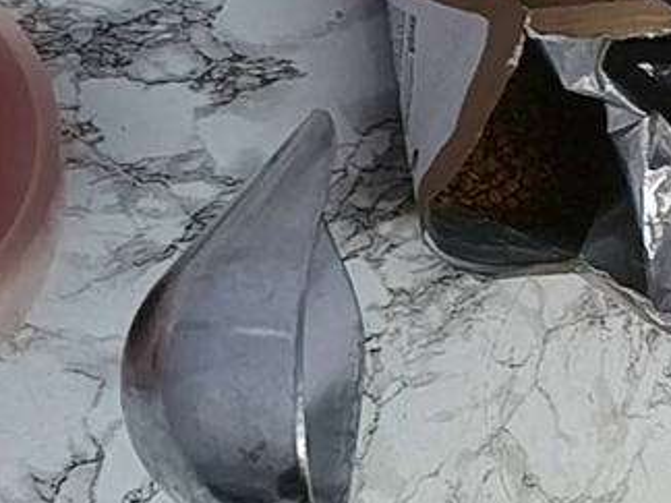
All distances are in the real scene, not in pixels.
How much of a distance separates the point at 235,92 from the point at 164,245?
0.295 ft

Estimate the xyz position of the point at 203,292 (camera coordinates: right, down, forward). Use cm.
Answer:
(-2.0, 0.6, 10.6)

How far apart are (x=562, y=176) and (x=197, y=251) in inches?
10.76

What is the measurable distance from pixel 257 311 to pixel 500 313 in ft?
1.061

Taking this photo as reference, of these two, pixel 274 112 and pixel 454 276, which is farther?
pixel 454 276

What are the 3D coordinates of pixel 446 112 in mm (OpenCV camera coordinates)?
(51, -63, 314)

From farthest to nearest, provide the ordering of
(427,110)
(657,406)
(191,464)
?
(657,406)
(427,110)
(191,464)

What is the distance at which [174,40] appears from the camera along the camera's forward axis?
322 millimetres

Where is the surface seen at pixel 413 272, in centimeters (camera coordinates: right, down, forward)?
(4.1, 1.1, 37.3)

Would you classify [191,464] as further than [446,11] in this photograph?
No

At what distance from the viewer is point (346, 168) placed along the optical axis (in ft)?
1.193

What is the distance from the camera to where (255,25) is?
35.4 centimetres

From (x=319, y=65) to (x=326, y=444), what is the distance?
0.303 m

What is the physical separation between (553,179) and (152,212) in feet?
0.657

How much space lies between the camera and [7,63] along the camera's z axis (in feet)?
0.732

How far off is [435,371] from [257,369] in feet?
0.912

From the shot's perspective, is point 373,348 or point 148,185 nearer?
point 148,185

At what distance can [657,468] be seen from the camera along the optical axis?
46.6 cm

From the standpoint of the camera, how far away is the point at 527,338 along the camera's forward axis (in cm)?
41.3

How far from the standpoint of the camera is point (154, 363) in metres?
0.105

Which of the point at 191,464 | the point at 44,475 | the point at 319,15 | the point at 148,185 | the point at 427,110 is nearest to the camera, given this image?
the point at 191,464

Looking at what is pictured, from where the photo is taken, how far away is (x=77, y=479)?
24.6 cm

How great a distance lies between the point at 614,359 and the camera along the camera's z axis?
0.464 metres
